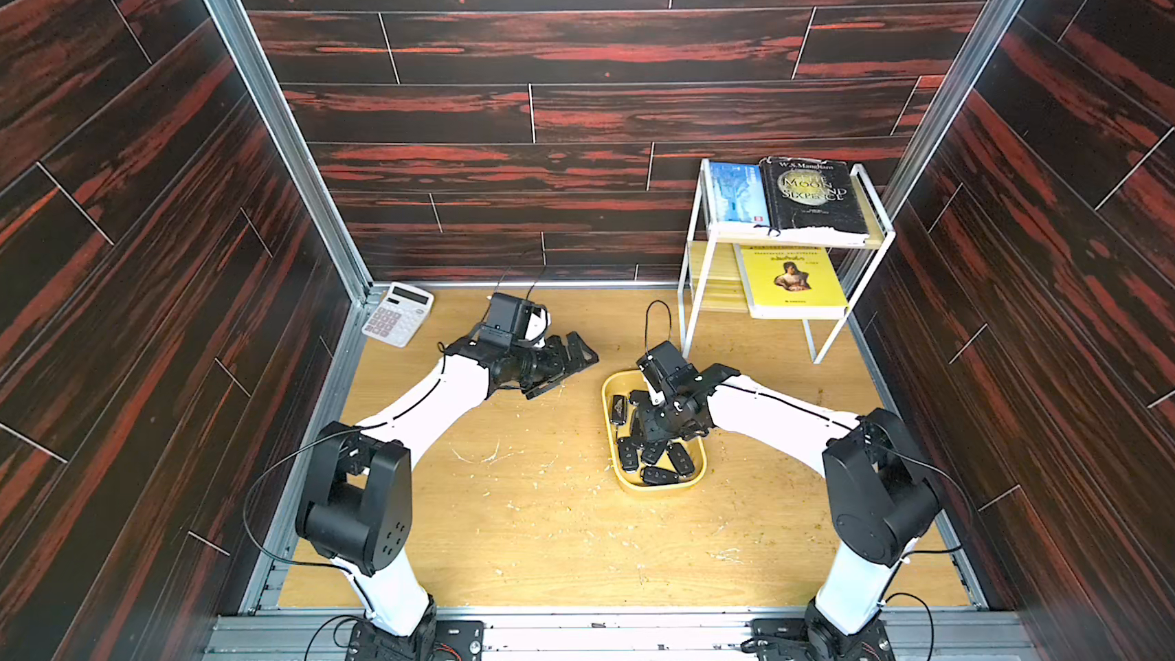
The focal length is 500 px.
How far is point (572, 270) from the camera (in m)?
1.25
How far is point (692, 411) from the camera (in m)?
0.68
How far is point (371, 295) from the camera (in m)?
1.25
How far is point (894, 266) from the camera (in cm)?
107.3
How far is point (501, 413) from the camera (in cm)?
101.8
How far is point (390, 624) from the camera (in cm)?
61.6
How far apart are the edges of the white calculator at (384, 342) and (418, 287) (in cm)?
14.8
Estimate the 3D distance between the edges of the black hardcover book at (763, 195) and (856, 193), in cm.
16.0
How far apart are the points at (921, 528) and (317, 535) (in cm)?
58.7
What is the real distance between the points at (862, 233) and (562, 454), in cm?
64.2
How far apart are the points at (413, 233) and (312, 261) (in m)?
0.22
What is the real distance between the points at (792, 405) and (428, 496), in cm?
64.8
